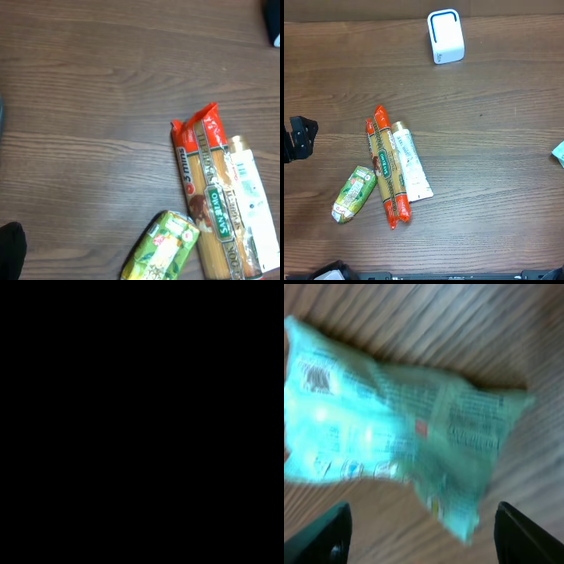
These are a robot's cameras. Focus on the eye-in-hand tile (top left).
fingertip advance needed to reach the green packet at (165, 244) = 19.0 cm
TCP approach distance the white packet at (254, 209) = 23.7 cm
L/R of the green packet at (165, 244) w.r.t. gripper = Right
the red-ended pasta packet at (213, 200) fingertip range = 28.9 cm
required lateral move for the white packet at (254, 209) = Right
